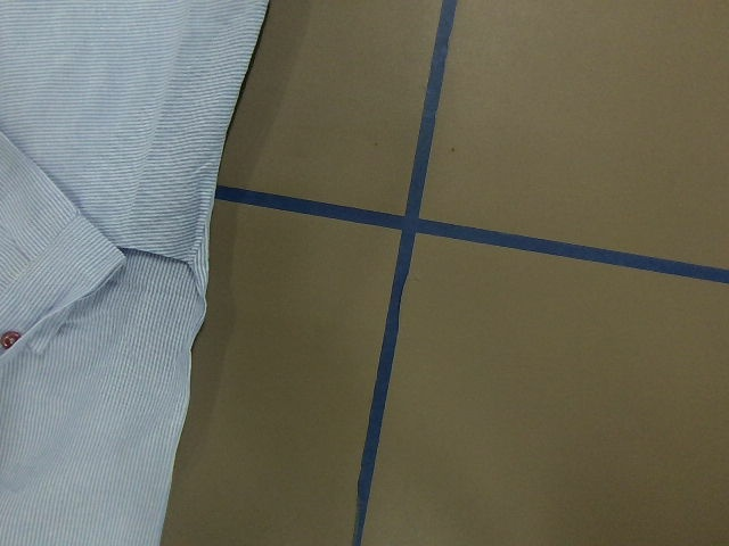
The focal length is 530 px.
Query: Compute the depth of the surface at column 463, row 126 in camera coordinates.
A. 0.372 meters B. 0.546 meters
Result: A
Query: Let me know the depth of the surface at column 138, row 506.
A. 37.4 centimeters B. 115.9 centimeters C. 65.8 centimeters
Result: A
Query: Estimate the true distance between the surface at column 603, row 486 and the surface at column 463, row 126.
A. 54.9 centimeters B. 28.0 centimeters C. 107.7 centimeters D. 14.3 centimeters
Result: B
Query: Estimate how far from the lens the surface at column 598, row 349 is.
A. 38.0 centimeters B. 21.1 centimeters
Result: A
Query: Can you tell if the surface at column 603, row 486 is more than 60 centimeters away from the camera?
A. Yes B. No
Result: B
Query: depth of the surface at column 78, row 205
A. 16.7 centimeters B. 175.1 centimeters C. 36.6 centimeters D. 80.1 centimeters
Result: C
